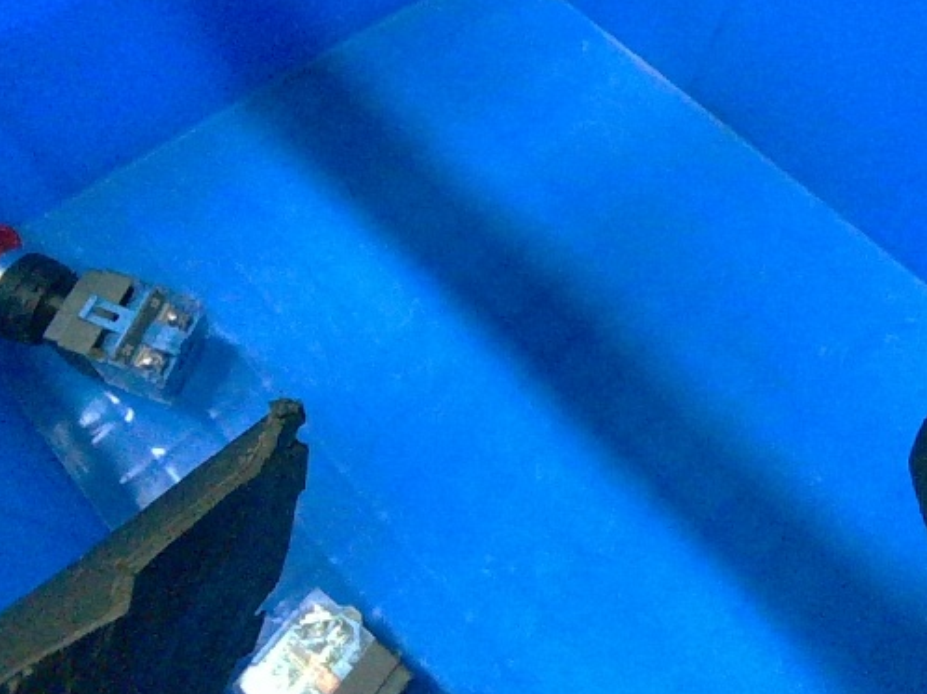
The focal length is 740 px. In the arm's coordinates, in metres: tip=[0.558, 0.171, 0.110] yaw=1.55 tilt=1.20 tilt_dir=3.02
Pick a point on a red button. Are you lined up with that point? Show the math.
Red button: at (64, 307)
Spot straight below the gripper: (432, 668)
Error right in the image ≈ -0.139 m
Error up in the image ≈ 0.095 m
Image right, in the arm's axes = (cos(yaw), sin(yaw)) = (cos(1.55), sin(1.55)) = (0.021, 1.000)
Image up, in the arm's axes = (-sin(yaw), cos(yaw)) = (-1.000, 0.021)
Move = error right × image right + error up × image up = -0.139 × (0.021, 1.000) + 0.095 × (-1.000, 0.021) = (-0.098, -0.137) m
Goal = tip + move = (0.558, 0.171) + (-0.098, -0.137) = (0.460, 0.034) m
Distance to move = √((-0.098)² + (-0.137)²) = 0.168 m
Lined up (within 0.02 m)? 0.168 ≥ 0.02, so no
